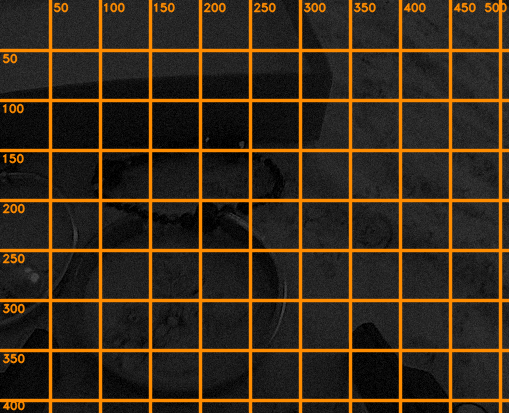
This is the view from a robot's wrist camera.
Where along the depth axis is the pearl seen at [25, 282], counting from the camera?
4.6 inches
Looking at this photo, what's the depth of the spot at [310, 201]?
6.2 inches
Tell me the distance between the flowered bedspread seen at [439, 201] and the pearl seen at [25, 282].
6.3 inches
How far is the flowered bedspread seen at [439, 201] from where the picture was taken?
6.4 inches
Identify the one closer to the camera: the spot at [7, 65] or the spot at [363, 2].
The spot at [7, 65]
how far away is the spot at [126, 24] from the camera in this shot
9.5 inches
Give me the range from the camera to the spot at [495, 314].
5.1 inches
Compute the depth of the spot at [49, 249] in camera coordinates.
5.3 inches
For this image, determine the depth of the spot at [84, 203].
5.9 inches
